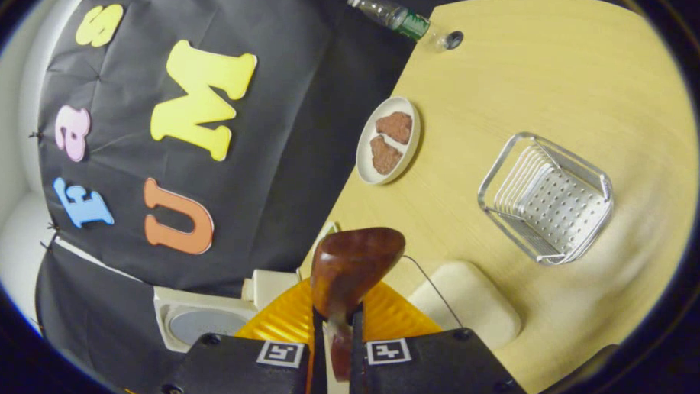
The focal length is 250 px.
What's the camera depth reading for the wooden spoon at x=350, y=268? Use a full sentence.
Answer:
By my estimate, the wooden spoon at x=350, y=268 is 80 millimetres from the camera.
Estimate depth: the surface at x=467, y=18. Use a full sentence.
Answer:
The distance from the camera to the surface at x=467, y=18 is 312 millimetres.
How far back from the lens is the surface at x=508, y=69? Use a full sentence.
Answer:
The camera is separated from the surface at x=508, y=69 by 247 millimetres.
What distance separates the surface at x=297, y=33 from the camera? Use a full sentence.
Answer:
The estimated depth of the surface at x=297, y=33 from the camera is 504 millimetres.
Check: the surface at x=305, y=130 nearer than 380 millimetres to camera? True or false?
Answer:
false
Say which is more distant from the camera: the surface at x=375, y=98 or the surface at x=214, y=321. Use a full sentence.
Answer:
Of the surface at x=375, y=98 and the surface at x=214, y=321, the more remote from the camera is the surface at x=375, y=98.
